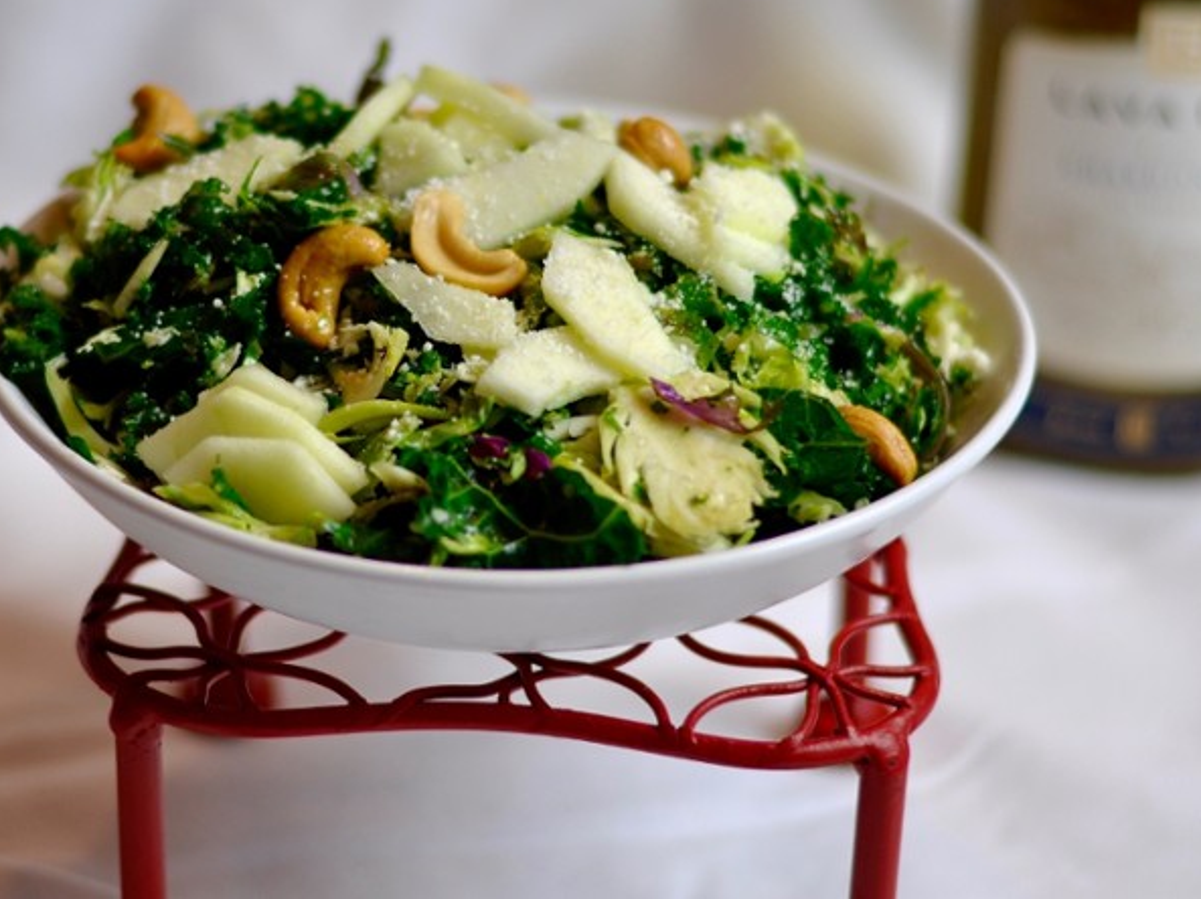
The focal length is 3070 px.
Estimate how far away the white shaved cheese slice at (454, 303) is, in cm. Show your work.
Edges: (372, 272), (520, 328)
Physical size ≈ 3.1 cm
Apparent size = √((520 - 372)² + (328 - 272)²) = 158 px
Distance from the camera = focal length · physical size / apparent size = 3070 · 3.1 / 158 = 60.2 cm
